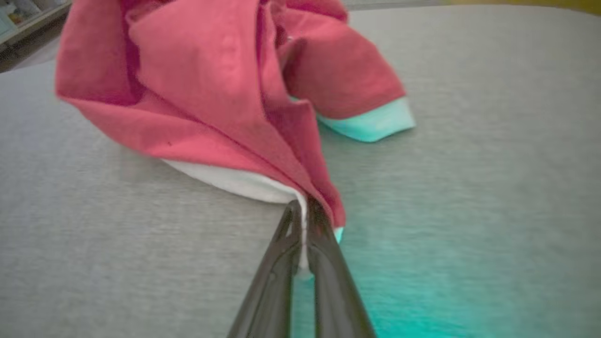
Prompt: Find the distance between the spot at pixel 56,14 and the camera. Roughly is fine.
Response: Close to 5 ft.

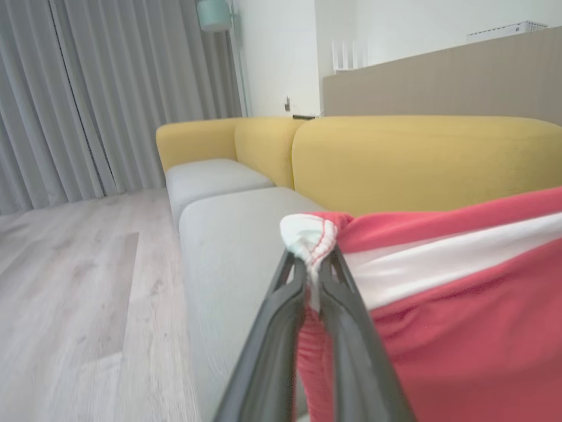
Prompt: Find the distance between the spot at pixel 167,20 and the camera. Roughly is fine.
Response: Close to 10 ft.

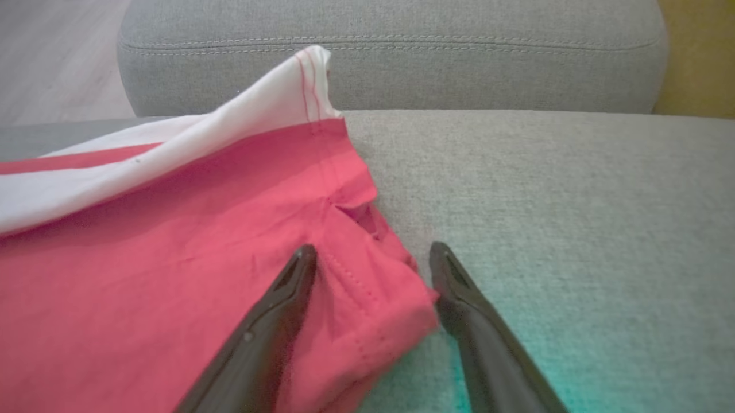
Prompt: Find the distance between the spot at pixel 161,92 and the camera. Roughly is fine.
Response: Close to 1 ft.

